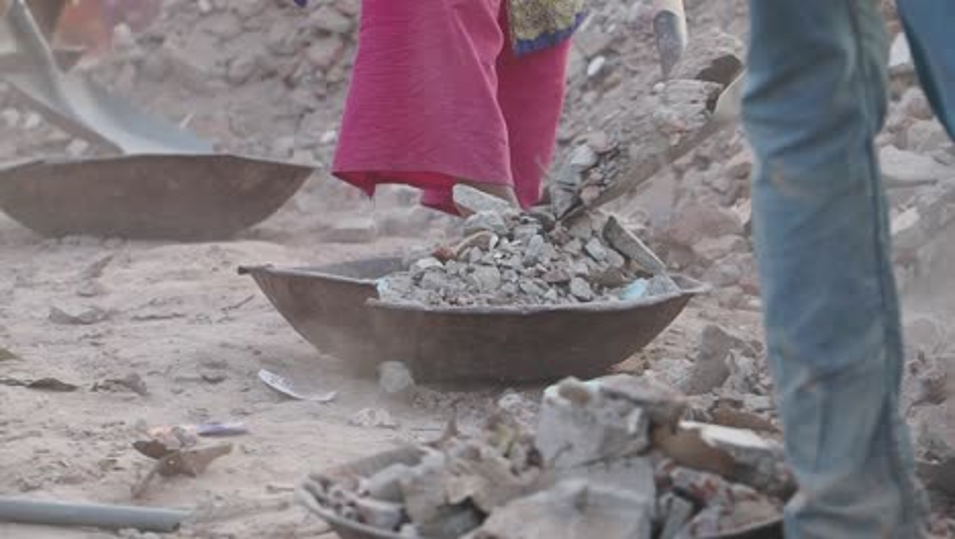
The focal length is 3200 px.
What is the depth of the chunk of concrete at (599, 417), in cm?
446.5
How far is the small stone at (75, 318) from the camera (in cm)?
991.0
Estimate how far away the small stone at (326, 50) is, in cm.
1739.1
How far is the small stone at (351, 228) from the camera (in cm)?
1362.5
